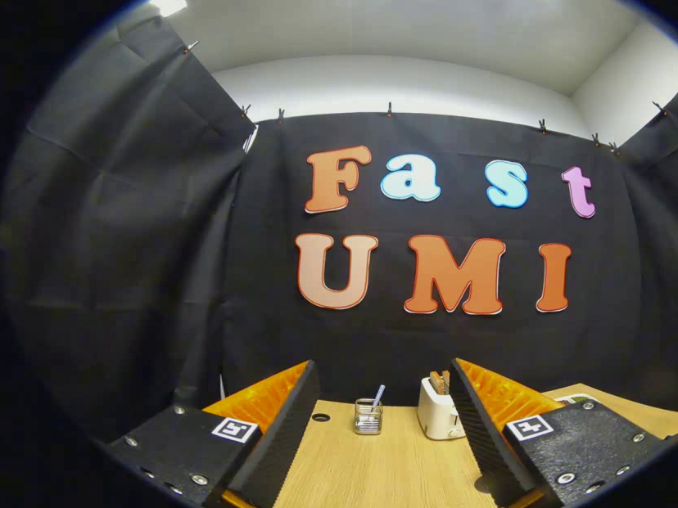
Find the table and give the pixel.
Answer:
(378, 478)

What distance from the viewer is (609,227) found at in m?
0.727

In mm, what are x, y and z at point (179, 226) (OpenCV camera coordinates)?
(-536, -101, 777)

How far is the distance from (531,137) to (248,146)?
1.349 meters

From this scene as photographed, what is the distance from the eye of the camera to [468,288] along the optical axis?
79.0cm

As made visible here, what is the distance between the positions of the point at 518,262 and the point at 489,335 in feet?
1.019

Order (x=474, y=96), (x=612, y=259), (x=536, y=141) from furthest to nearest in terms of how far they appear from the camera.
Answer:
1. (x=474, y=96)
2. (x=536, y=141)
3. (x=612, y=259)

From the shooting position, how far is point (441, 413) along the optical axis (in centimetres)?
45.5

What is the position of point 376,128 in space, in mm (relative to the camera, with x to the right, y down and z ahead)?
(143, -633, 1056)

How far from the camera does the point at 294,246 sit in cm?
95.6

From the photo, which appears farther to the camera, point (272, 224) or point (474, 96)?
point (474, 96)

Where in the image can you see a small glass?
(368, 417)

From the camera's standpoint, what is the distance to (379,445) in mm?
455

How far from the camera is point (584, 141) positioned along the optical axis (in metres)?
0.849

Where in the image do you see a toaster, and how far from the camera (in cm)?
[439, 413], 45.8 cm

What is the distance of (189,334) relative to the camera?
0.767 m

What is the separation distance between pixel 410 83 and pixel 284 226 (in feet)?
5.461

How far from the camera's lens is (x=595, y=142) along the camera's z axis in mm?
829

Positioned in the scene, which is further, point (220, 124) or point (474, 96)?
point (474, 96)

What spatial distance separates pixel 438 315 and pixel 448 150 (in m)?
0.744
